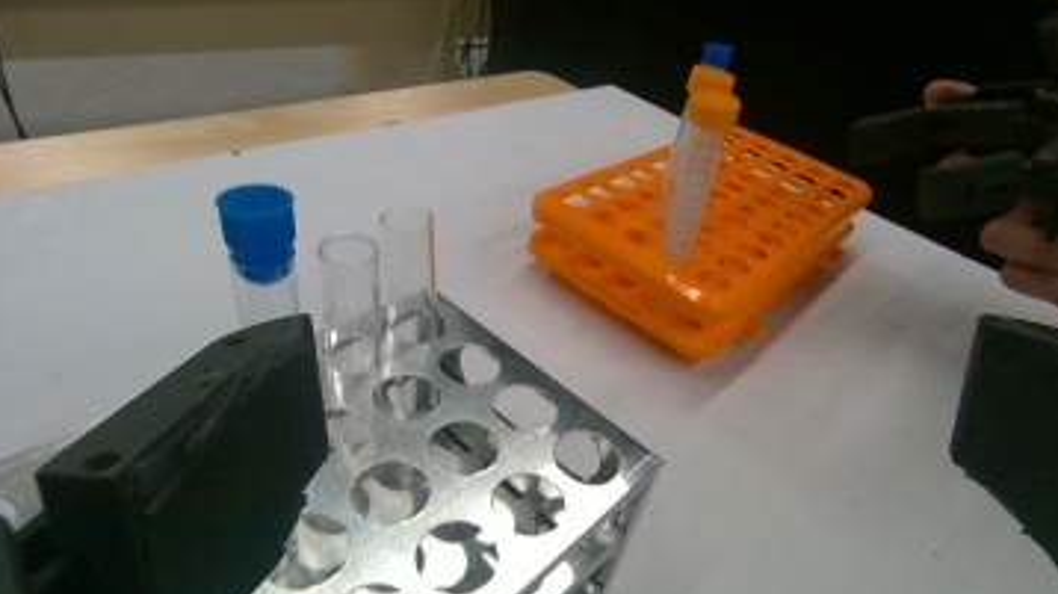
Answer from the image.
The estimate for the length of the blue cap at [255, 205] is 2.2 cm.
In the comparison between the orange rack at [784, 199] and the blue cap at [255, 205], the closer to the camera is the blue cap.
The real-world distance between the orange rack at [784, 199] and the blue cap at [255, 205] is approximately 34.5 cm.
